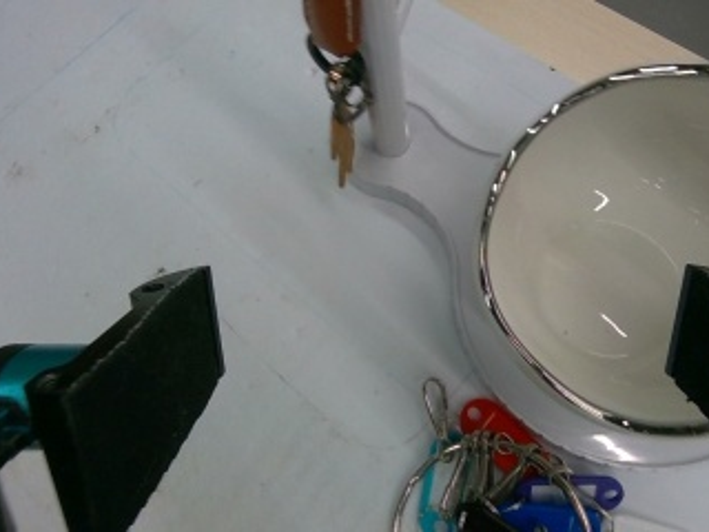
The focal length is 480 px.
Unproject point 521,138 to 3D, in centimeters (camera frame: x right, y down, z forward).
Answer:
(6.2, -4.7, 17.4)

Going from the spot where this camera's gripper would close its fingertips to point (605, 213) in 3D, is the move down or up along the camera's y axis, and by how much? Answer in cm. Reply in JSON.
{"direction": "up", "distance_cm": 3.1}

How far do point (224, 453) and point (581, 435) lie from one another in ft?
0.556

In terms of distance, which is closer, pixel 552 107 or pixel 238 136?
pixel 552 107

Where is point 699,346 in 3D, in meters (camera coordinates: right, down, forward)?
(0.062, 0.015, 0.082)

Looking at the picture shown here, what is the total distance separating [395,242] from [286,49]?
0.156 m

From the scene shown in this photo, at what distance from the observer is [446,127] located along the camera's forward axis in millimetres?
281

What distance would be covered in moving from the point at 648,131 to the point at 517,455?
14.5 centimetres

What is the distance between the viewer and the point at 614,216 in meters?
0.220

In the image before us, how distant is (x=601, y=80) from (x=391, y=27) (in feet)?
0.271

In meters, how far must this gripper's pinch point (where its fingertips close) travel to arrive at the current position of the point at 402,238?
0.155

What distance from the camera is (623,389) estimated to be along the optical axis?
17.5 cm

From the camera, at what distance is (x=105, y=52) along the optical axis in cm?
34.3

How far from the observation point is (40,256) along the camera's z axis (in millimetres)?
296

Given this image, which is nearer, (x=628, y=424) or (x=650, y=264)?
(x=628, y=424)

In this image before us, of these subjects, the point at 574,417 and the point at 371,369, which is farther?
the point at 371,369

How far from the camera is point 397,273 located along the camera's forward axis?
258mm

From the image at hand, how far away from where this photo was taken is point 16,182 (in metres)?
0.317

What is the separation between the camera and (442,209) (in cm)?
25.1

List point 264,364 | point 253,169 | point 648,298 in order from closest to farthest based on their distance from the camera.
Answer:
1. point 648,298
2. point 264,364
3. point 253,169

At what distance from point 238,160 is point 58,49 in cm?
16.9

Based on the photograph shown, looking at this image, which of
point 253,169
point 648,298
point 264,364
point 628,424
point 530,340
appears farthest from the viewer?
point 253,169

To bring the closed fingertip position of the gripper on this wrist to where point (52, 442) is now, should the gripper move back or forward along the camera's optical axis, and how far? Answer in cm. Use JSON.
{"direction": "back", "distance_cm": 5.3}

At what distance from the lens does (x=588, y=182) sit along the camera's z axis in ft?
0.667

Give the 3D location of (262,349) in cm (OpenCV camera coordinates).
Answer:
(-4.7, 4.4, 25.7)

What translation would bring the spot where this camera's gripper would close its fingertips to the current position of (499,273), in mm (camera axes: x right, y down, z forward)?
(40, -3, 76)

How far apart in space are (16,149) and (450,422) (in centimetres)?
31.8
